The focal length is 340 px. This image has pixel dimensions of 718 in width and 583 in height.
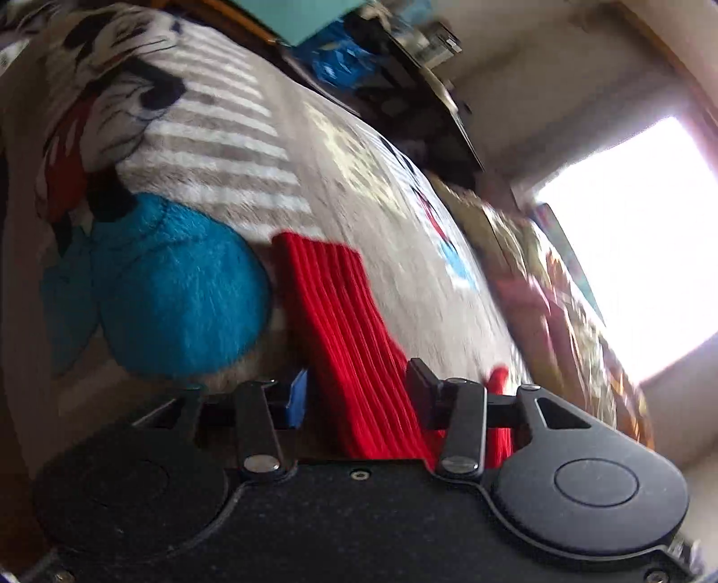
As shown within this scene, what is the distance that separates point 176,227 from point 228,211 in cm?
3.3

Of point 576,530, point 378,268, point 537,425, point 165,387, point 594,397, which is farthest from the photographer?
point 594,397

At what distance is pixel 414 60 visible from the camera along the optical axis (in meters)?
1.017

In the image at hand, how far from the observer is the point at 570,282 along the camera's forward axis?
1169 millimetres

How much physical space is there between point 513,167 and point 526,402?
188.7 cm

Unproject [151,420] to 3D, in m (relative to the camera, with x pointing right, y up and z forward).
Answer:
(-0.055, -0.034, 0.069)

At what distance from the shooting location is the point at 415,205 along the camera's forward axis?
520 mm

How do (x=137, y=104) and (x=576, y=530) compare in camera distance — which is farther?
(x=137, y=104)

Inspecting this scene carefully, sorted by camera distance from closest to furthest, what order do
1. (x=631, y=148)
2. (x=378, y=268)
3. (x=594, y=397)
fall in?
(x=378, y=268) < (x=594, y=397) < (x=631, y=148)

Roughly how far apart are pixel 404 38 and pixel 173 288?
4.725 ft

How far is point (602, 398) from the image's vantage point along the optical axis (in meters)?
0.780

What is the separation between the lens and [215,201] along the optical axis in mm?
137

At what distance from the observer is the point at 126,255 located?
9.4 cm

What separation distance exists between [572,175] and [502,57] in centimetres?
93.2

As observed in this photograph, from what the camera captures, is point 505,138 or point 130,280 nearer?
point 130,280

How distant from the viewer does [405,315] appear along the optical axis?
0.848 feet

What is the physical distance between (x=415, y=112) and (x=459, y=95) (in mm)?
317

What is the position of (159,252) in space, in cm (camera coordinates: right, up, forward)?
(-7.2, 1.3, 10.2)

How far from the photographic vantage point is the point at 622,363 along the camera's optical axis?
37.95 inches

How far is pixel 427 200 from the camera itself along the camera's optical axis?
2.189 ft

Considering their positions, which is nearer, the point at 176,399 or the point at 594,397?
the point at 176,399

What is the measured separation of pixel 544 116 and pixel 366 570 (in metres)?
2.176

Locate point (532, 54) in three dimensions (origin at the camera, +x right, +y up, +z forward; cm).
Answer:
(111.6, 154.3, 158.1)
